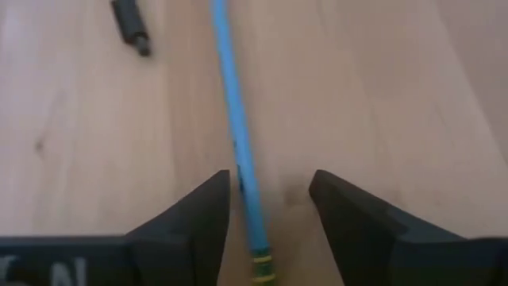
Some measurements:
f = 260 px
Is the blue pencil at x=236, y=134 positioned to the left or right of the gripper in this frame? left
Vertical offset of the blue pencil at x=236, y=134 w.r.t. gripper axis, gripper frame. up 0.023 m
